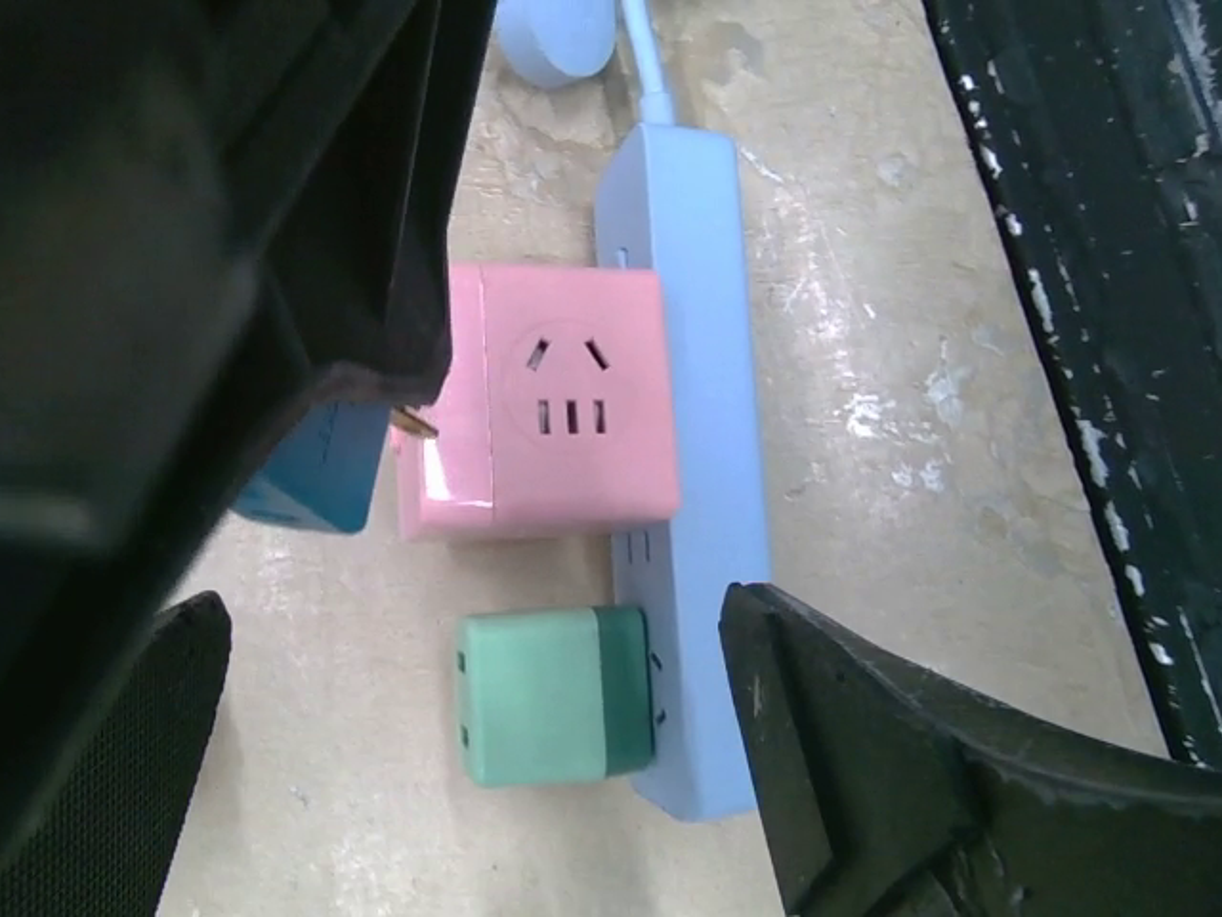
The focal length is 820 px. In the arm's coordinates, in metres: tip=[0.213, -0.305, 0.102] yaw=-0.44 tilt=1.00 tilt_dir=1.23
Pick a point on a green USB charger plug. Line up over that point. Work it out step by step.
Green USB charger plug: pixel (556, 721)
Where the gripper would land: (548, 598)
Offset right in the image: about 0.006 m
Offset up in the image: about -0.029 m
Image right, in the arm's axes = (cos(yaw), sin(yaw)) = (cos(-0.44), sin(-0.44)) = (0.905, -0.426)
Image up, in the arm's axes = (-sin(yaw), cos(yaw)) = (0.426, 0.905)
Move = offset right * image right + offset up * image up = 0.006 * (0.905, -0.426) + (-0.029) * (0.426, 0.905) = (-0.007, -0.029) m
Target = tip + move = (0.213, -0.305) + (-0.007, -0.029) = (0.206, -0.334) m
Length of the move = sqrt((-0.007)^2 + (-0.029)^2) = 0.030 m
Lined up before the move (within 0.02 m)? 0.030 >= 0.02, so no
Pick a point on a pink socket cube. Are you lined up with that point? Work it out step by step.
Pink socket cube: pixel (550, 459)
Where the gripper would land: (548, 598)
Offset right in the image: about 0.008 m
Offset up in the image: about 0.030 m
Image right, in the arm's axes = (cos(yaw), sin(yaw)) = (cos(-0.44), sin(-0.44)) = (0.905, -0.426)
Image up, in the arm's axes = (-sin(yaw), cos(yaw)) = (0.426, 0.905)
Move = offset right * image right + offset up * image up = 0.008 * (0.905, -0.426) + 0.030 * (0.426, 0.905) = (0.020, 0.024) m
Target = tip + move = (0.213, -0.305) + (0.020, 0.024) = (0.233, -0.281) m
Length of the move = sqrt(0.020^2 + 0.024^2) = 0.031 m
Lined up (within 0.02 m)? 0.031 >= 0.02, so no
